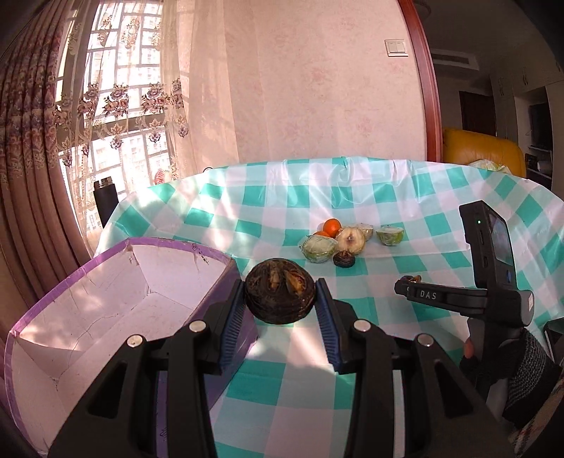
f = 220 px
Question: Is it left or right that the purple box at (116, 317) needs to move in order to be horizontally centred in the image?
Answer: right

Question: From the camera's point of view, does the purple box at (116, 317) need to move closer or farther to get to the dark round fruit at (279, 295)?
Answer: closer

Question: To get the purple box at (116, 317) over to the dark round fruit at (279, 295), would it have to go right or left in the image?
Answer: right

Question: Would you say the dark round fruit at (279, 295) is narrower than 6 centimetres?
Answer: yes

